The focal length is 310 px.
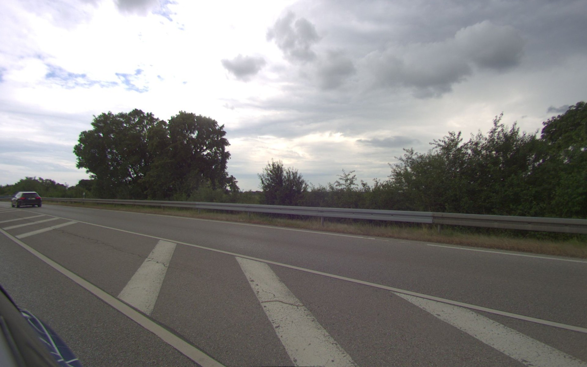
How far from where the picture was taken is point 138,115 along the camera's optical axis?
104 feet

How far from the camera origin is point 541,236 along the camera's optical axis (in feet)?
27.2

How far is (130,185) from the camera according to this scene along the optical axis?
32.7 meters

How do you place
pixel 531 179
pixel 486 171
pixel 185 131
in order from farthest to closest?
1. pixel 185 131
2. pixel 486 171
3. pixel 531 179

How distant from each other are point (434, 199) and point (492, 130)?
271 centimetres

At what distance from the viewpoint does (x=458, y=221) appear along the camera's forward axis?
26.6 ft

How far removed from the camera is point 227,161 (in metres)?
30.1

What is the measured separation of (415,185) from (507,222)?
3702mm

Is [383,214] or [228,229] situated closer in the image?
[383,214]

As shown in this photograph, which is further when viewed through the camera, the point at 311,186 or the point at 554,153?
the point at 311,186

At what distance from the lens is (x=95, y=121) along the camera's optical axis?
103 feet

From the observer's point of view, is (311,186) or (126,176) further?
(126,176)

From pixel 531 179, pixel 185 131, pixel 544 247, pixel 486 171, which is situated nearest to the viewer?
pixel 544 247

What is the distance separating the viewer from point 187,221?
1409cm

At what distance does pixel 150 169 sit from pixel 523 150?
30568 millimetres

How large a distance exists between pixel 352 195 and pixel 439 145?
3.66 m

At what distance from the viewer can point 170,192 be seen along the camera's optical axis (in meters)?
26.9

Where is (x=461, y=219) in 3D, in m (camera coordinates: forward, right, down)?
(8.11, 4.60, 0.96)

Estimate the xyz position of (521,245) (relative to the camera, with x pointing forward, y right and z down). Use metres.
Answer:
(6.83, 5.21, 1.38)

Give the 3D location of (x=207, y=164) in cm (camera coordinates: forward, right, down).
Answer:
(2755, -740, -155)

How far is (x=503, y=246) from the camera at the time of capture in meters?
6.95

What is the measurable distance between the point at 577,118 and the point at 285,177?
77.5 feet

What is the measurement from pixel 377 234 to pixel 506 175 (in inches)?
168
